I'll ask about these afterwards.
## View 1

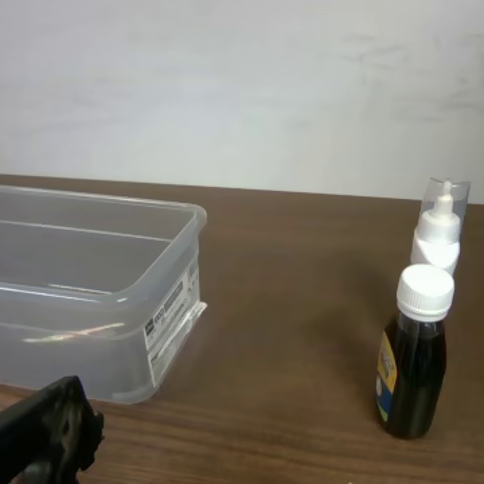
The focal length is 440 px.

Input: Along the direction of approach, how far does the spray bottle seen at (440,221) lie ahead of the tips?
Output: 20.6 cm
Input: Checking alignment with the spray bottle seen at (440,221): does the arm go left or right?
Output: Right
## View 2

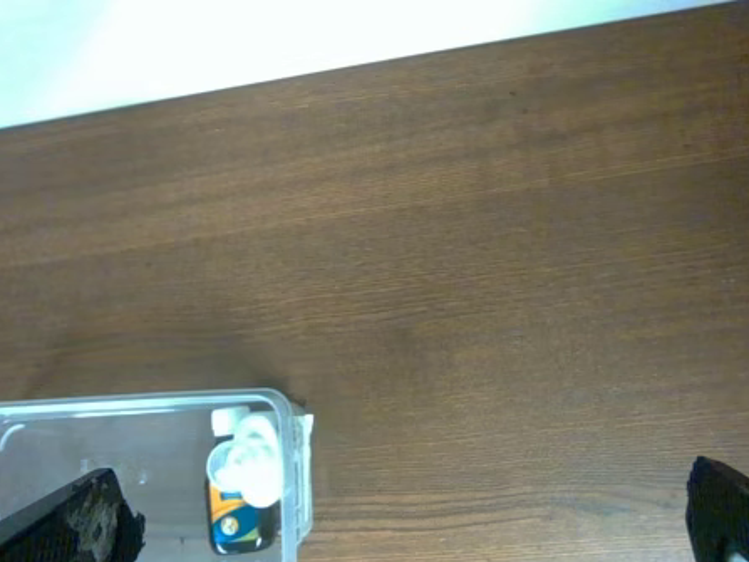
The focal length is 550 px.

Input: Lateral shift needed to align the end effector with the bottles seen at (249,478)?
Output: 9.2 cm left
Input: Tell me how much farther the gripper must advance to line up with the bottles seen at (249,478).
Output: 20.8 cm
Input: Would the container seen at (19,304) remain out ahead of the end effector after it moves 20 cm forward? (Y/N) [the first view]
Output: N
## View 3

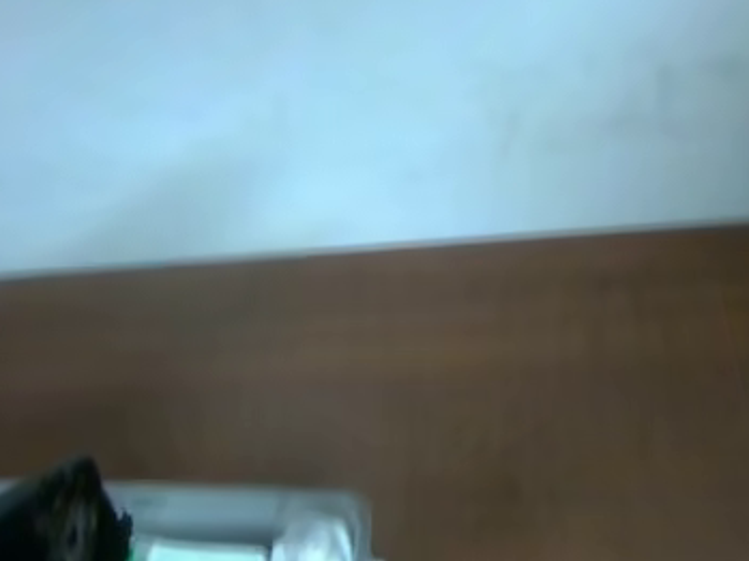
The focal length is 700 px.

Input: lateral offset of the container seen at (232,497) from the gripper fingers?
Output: 14.0 cm left
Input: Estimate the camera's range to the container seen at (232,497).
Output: 46.6 cm
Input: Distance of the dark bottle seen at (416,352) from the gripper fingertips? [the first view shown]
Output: 17.1 cm
